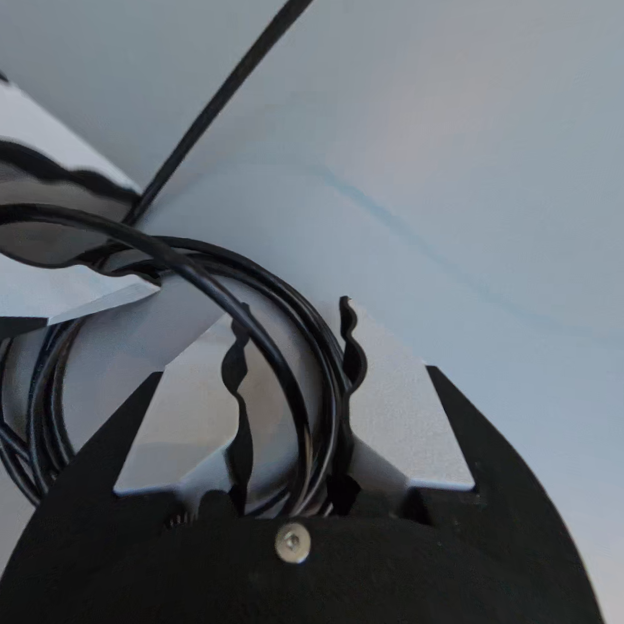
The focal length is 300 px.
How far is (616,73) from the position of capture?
18.2 centimetres

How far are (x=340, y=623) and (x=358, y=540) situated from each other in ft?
0.04

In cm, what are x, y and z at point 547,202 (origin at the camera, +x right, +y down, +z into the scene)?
(12.9, -5.9, 18.0)

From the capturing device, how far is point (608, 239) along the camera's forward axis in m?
0.18

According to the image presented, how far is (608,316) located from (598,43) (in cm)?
14.7

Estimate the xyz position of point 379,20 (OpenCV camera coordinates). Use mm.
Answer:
(35, -154, 175)

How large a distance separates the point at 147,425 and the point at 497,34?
24.8 centimetres

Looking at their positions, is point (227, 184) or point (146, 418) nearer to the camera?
point (146, 418)

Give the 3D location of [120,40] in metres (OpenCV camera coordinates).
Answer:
(-0.104, -0.145, 0.168)

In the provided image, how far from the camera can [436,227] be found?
0.18m

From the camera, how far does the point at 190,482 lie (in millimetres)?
60

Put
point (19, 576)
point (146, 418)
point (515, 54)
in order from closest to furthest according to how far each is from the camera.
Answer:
point (19, 576), point (146, 418), point (515, 54)

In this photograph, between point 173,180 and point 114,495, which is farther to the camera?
point 173,180

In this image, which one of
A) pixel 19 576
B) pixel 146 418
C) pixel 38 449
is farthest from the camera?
pixel 38 449

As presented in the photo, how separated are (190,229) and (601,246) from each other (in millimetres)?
230

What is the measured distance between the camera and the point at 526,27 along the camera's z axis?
179mm

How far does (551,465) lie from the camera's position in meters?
0.18

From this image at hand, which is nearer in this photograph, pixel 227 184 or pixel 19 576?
pixel 19 576

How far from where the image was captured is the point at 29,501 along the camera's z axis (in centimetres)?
16.1

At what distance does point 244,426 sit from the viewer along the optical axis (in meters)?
0.07

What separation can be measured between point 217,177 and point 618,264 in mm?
229

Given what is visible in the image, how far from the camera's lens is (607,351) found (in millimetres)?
181

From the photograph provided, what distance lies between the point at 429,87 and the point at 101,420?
261 mm
